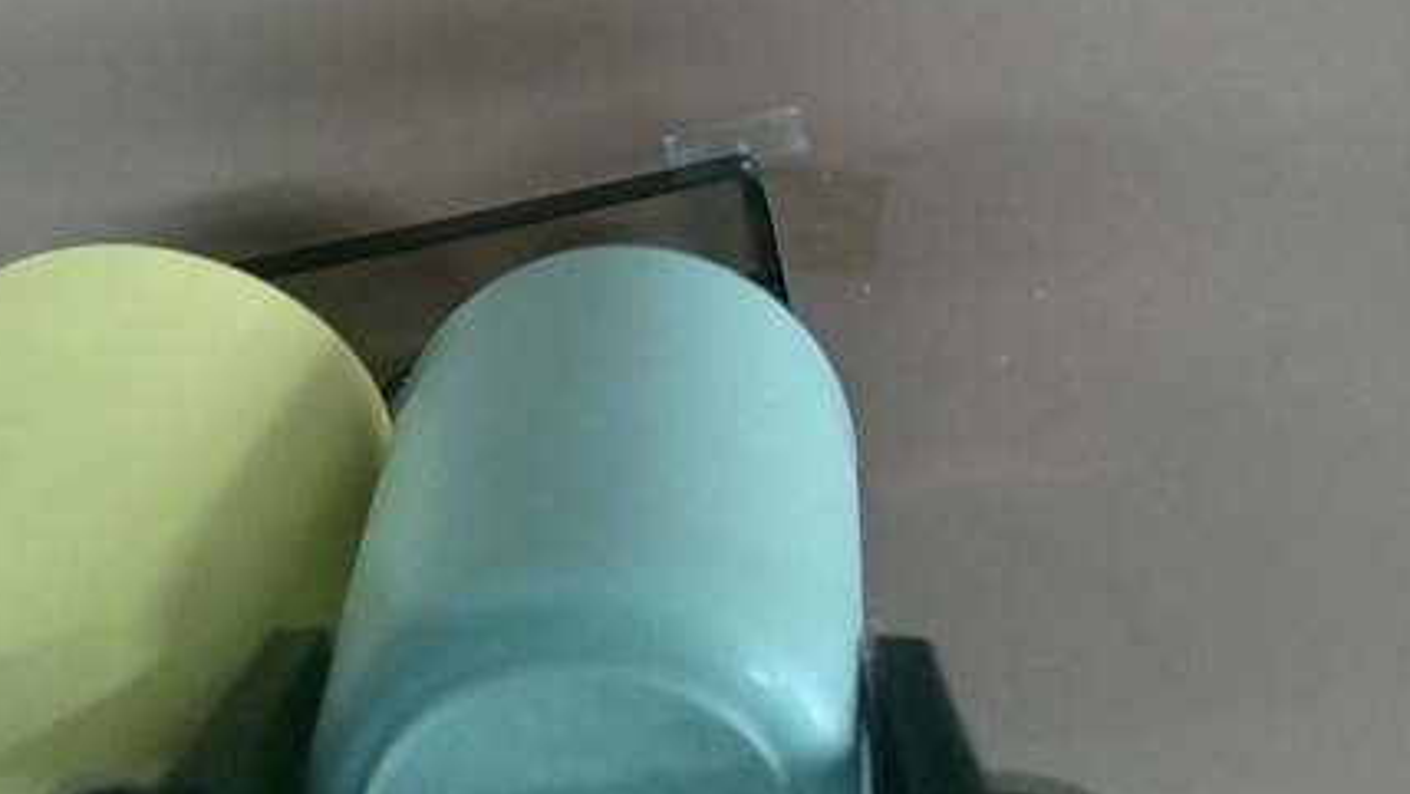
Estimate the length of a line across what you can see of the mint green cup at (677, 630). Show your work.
Real size ≈ 5.8 cm
Edges: (337, 630), (864, 630)
Size in pixels = 864 − 337 = 527 px
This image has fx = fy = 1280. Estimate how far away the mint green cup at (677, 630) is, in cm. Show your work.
Distance = focal length × real size ÷ size in pixels = 1280 × 5.8 ÷ 527 = 14.1 cm
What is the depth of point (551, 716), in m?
0.12
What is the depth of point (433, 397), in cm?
16.9
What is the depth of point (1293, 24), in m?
0.27
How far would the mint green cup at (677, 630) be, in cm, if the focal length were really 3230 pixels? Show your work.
Distance = focal length × real size ÷ size in pixels = 3230 × 5.8 ÷ 527 = 35.5 cm
